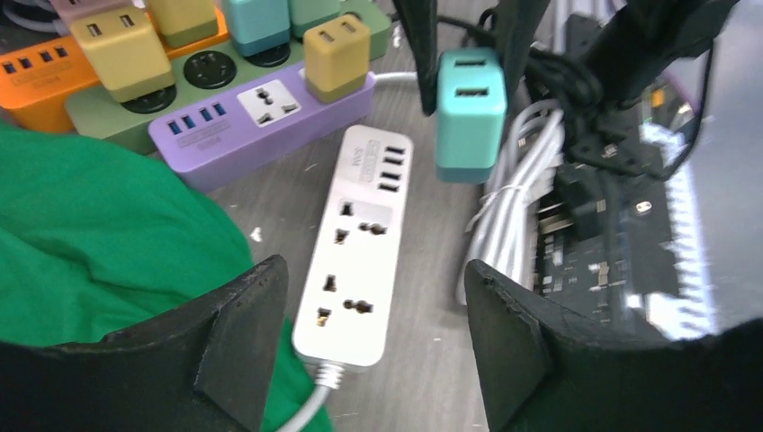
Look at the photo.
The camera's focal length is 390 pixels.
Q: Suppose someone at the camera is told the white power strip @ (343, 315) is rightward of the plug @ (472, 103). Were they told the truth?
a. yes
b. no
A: b
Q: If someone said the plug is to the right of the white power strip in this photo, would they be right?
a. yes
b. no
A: a
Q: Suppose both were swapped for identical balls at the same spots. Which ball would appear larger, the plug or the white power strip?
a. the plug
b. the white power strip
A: a
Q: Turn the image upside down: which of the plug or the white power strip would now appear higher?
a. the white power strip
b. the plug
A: a
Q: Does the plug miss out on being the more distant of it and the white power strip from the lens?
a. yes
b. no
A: a
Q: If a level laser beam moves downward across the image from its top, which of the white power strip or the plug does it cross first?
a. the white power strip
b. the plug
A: b
